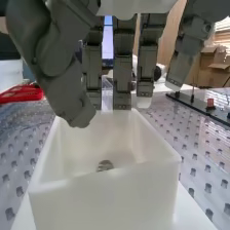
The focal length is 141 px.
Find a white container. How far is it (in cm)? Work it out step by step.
Location: (110, 200)
Endpoints: (35, 170), (179, 170)
Size in the image = 179 - 35 = 144 px
Physical size ~ 10.8 cm
Distance = focal length * physical size / size in the image = 141 * 10.8 / 144 = 10.6 cm
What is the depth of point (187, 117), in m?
0.354
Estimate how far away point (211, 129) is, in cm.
29.8
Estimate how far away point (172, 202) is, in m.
0.115
